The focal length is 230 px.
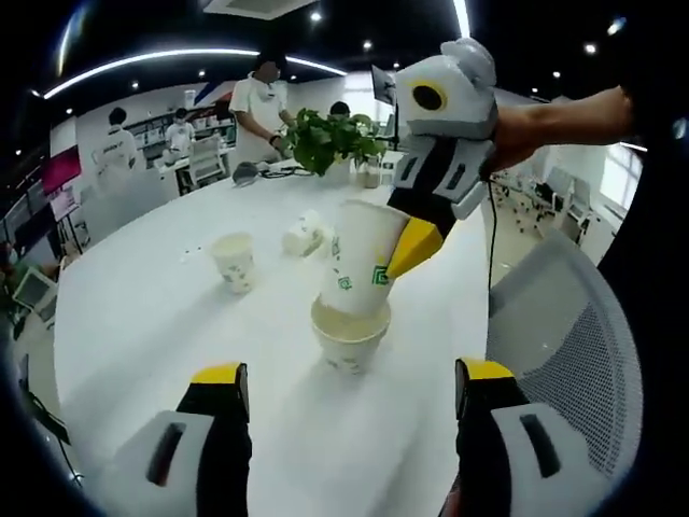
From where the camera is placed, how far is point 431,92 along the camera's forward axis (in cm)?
12.3

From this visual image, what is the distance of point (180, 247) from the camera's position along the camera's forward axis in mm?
462

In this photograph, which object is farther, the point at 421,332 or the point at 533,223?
the point at 533,223

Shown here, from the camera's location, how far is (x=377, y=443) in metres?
0.173

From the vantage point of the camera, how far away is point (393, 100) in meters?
1.966

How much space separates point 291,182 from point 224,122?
4.783m

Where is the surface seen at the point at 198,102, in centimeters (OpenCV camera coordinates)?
(-359.6, -366.8, 353.6)

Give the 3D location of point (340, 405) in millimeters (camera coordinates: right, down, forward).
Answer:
(-10, 160, 210)

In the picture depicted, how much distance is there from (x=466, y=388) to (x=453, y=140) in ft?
0.588

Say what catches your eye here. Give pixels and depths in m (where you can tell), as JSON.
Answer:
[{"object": "white table", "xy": [162, 323], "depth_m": 0.269}, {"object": "tilted white paper cup", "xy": [360, 259], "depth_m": 0.163}, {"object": "green plant", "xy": [328, 138], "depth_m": 0.688}, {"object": "grey mesh chair", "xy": [571, 335]}]

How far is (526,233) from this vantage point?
2.423 m

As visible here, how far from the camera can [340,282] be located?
0.171 m

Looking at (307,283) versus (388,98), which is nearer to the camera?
(307,283)

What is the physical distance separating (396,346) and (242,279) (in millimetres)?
250

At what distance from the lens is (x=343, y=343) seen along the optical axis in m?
0.181

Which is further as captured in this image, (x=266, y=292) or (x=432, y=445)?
(x=266, y=292)

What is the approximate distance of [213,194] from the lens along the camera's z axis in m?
0.809

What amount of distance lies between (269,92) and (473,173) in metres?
1.589
